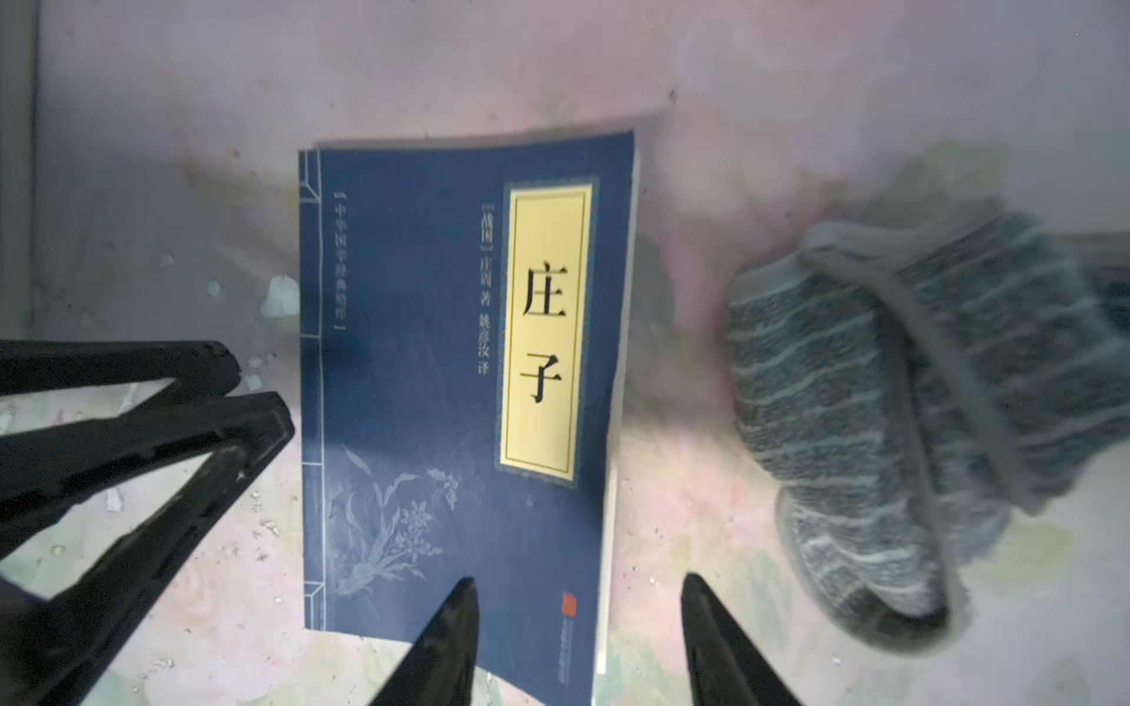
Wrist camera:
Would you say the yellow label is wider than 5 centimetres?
nope
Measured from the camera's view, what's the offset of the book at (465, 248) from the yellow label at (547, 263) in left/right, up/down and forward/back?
3.0 centimetres left; 0.7 centimetres up; 0.9 centimetres forward
